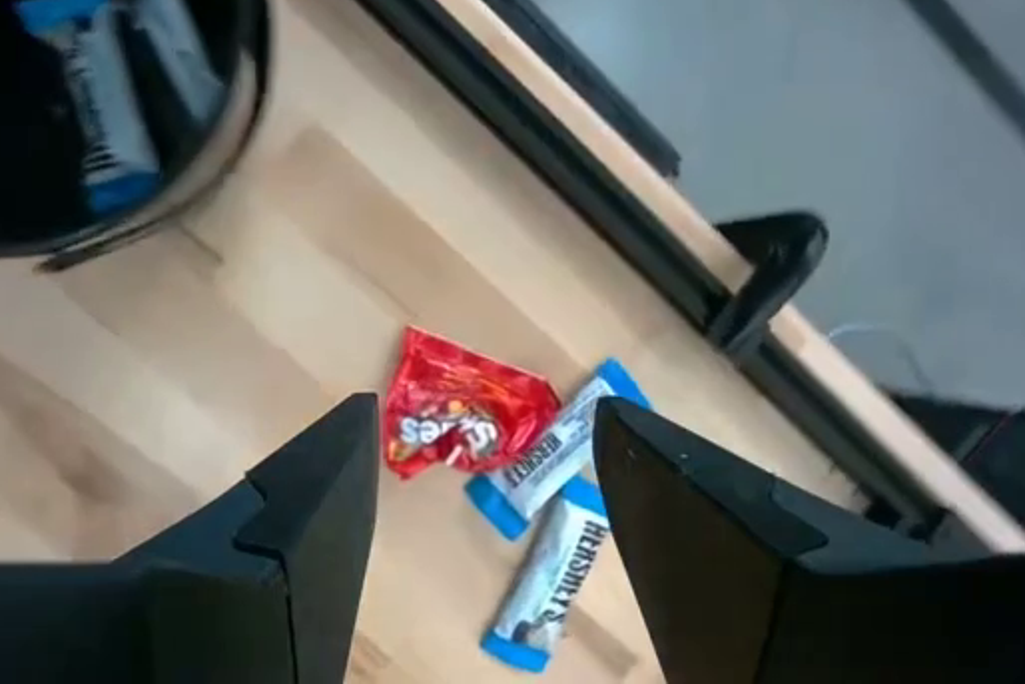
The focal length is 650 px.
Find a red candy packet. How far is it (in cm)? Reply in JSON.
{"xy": [471, 407], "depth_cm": 29.3}
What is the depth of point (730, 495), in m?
0.071
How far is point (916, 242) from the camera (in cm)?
129.3
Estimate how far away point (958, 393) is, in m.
1.311
